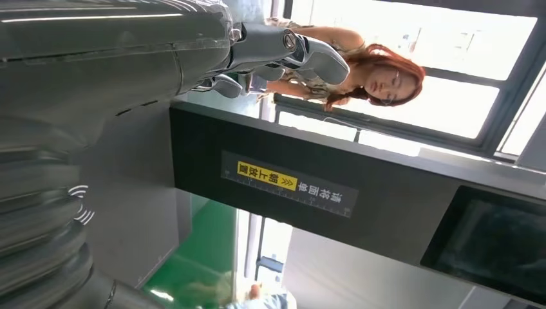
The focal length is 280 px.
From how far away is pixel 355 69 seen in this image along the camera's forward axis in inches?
39.16
